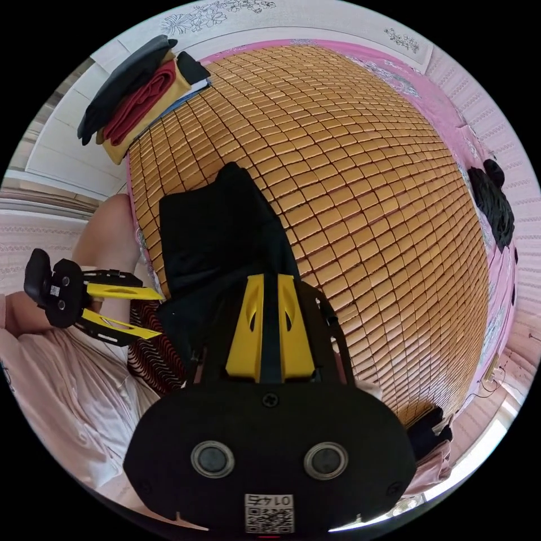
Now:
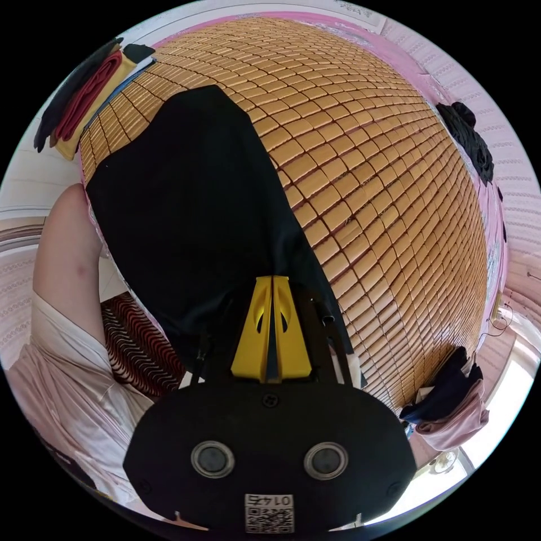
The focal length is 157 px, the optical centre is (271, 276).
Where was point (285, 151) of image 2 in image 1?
[313, 242]
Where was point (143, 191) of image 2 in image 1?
[195, 250]
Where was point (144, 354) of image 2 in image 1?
[158, 355]
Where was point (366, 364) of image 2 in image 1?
hidden
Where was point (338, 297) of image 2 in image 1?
hidden
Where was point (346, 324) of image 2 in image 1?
hidden
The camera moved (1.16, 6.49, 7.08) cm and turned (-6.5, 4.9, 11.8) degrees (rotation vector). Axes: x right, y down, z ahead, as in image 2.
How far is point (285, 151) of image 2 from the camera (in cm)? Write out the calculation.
Same point in image 1: (313, 242)
Lens distortion: too large to triangulate
Depth by eye ~ 15.7 cm
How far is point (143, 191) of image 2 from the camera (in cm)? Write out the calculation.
Same point in image 1: (195, 250)
Lens distortion: too large to triangulate
Depth by eye ~ 13.5 cm
